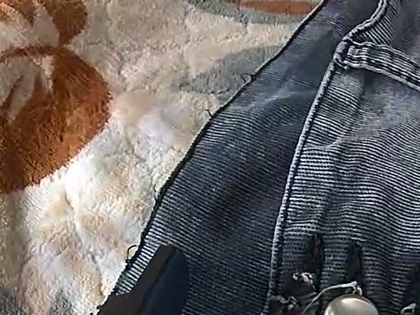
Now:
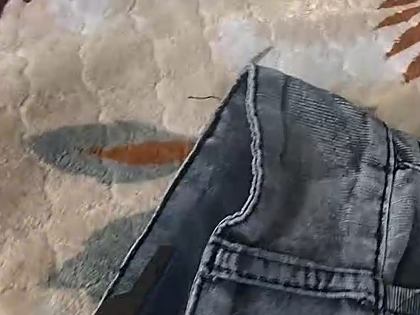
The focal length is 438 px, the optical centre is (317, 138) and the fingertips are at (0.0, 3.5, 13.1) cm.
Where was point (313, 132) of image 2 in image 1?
out of view
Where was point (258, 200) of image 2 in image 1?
[385, 12]
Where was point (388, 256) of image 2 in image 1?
out of view
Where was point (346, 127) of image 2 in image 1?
out of view
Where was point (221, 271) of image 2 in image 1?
[353, 61]
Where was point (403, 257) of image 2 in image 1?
out of view
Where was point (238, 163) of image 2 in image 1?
[359, 13]
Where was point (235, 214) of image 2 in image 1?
[366, 21]
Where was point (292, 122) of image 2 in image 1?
out of view
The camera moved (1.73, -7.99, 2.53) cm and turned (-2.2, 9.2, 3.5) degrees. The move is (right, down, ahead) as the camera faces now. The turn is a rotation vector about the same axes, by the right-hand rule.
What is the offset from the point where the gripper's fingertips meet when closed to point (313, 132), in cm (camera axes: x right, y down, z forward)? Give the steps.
Same point in image 1: out of view, so can't triangulate
Estimated depth ≈ 17.8 cm
Right of the camera = (x − centre x) × depth ÷ focal length = (313 − 317) × 17.8 ÷ 438 = -0.2 cm
Down from the camera = (y − centre y) × depth ÷ focal length = (132 − 138) × 17.8 ÷ 438 = -0.2 cm
Offset = (right, down, depth) − fingertips = (-0.2, -0.2, 17.8) − (0.0, 3.5, 13.1) = (-0.2, -3.7, 4.7) cm
Between the fingers? no
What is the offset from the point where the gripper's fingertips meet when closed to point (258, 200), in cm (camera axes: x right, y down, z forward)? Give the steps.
Same point in image 1: (385, 12)
Lens distortion: small
Corrected for the turn = (385, 12) rotated by (2.2, -9.2, -3.5) degrees = (306, -7)
Disparity in y = -7 − 200 = -207 px
Pixels from centre = -7 − 138 = -145 px
Depth = (focal length × move down − pixels from centre × move ahead) ÷ disparity = (438 × (-7.99) − (-145) × 2.53) ÷ (-207) = (-3499.62 − (-366.85)) ÷ (-207) = -3132.77 ÷ (-207) = 15.1 cm
Right of the camera = (x − centre x) × depth ÷ focal length = (258 − 317) × 15.1 ÷ 438 = -2.0 cm
Down from the camera = (y − centre y) × depth ÷ focal length = (200 − 138) × 15.1 ÷ 438 = 2.1 cm
Offset = (right, down, depth) − fingertips = (-2.0, 2.1, 15.1) − (0.0, 3.5, 13.1) = (-2.0, -1.4, 2.0) cm
Between the fingers? no
